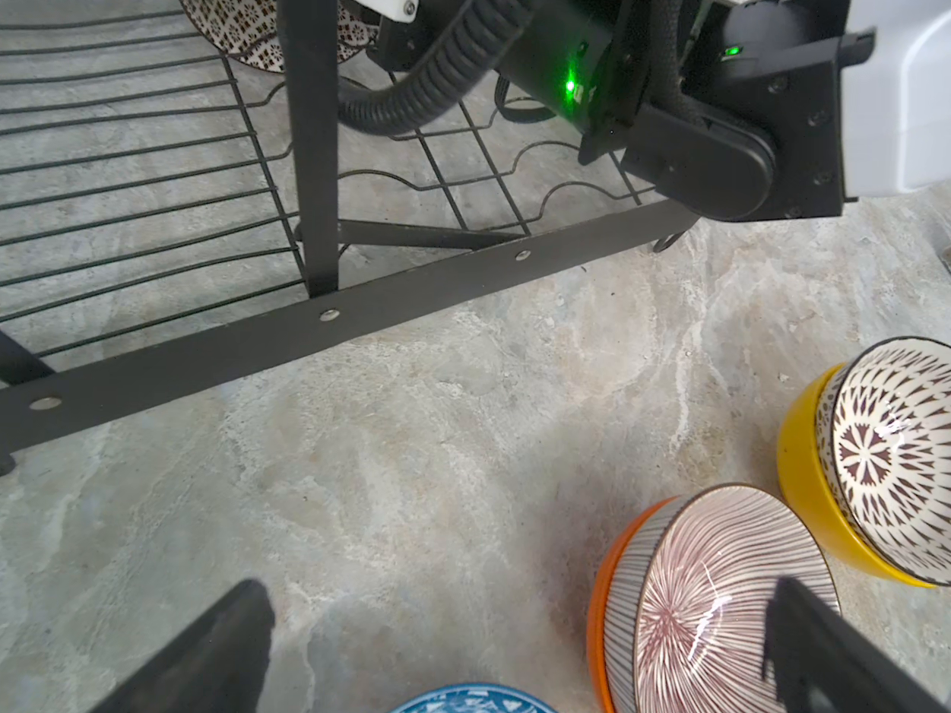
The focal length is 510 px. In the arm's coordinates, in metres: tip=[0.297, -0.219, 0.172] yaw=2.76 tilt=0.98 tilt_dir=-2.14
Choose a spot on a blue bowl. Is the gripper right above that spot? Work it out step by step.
Blue bowl: at (478, 711)
Spot straight below the gripper: (415, 606)
Offset right in the picture ≈ 0.020 m
Offset up in the picture ≈ -0.032 m
Picture right, in the arm's axes = (cos(yaw), sin(yaw)) = (cos(2.76), sin(2.76)) = (-0.928, 0.372)
Picture up, in the arm's axes = (-sin(yaw), cos(yaw)) = (-0.372, -0.928)
Move = offset right × picture right + offset up × picture up = 0.020 × (-0.928, 0.372) + (-0.032) × (-0.372, -0.928) = (-0.007, 0.037) m
Target = tip + move = (0.297, -0.219) + (-0.007, 0.037) = (0.290, -0.182) m
Distance to move = √((-0.007)² + 0.037²) = 0.038 m
Lined up (within 0.02 m)? 0.038 ≥ 0.02, so no
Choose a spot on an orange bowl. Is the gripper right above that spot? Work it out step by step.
Orange bowl: at (604, 590)
Spot straight below the gripper: (415, 606)
Offset right in the picture ≈ 0.069 m
Offset up in the picture ≈ 0.004 m
Picture right, in the arm's axes = (cos(yaw), sin(yaw)) = (cos(2.76), sin(2.76)) = (-0.928, 0.372)
Picture up, in the arm's axes = (-sin(yaw), cos(yaw)) = (-0.372, -0.928)
Move = offset right × picture right + offset up × picture up = 0.069 × (-0.928, 0.372) + 0.004 × (-0.372, -0.928) = (-0.066, 0.022) m
Target = tip + move = (0.297, -0.219) + (-0.066, 0.022) = (0.231, -0.197) m
Distance to move = √((-0.066)² + 0.022²) = 0.070 m
Lined up (within 0.02 m)? 0.070 ≥ 0.02, so no
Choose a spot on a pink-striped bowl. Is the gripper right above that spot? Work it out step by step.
Pink-striped bowl: at (706, 559)
Spot straight below the gripper: (415, 606)
Offset right in the picture ≈ 0.128 m
Offset up in the picture ≈ 0.017 m
Picture right, in the arm's axes = (cos(yaw), sin(yaw)) = (cos(2.76), sin(2.76)) = (-0.928, 0.372)
Picture up, in the arm's axes = (-sin(yaw), cos(yaw)) = (-0.372, -0.928)
Move = offset right × picture right + offset up × picture up = 0.128 × (-0.928, 0.372) + 0.017 × (-0.372, -0.928) = (-0.125, 0.032) m
Target = tip + move = (0.297, -0.219) + (-0.125, 0.032) = (0.172, -0.187) m
Distance to move = √((-0.125)² + 0.032²) = 0.129 m
Lined up (within 0.02 m)? 0.129 ≥ 0.02, so no
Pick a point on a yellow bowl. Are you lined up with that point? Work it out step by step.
Yellow bowl: at (807, 492)
Spot straight below the gripper: (415, 606)
Offset right in the picture ≈ 0.197 m
Offset up in the picture ≈ 0.048 m
Picture right, in the arm's axes = (cos(yaw), sin(yaw)) = (cos(2.76), sin(2.76)) = (-0.928, 0.372)
Picture up, in the arm's axes = (-sin(yaw), cos(yaw)) = (-0.372, -0.928)
Move = offset right × picture right + offset up × picture up = 0.197 × (-0.928, 0.372) + 0.048 × (-0.372, -0.928) = (-0.201, 0.029) m
Target = tip + move = (0.297, -0.219) + (-0.201, 0.029) = (0.096, -0.190) m
Distance to move = √((-0.201)² + 0.029²) = 0.203 m
Lined up (within 0.02 m)? 0.203 ≥ 0.02, so no
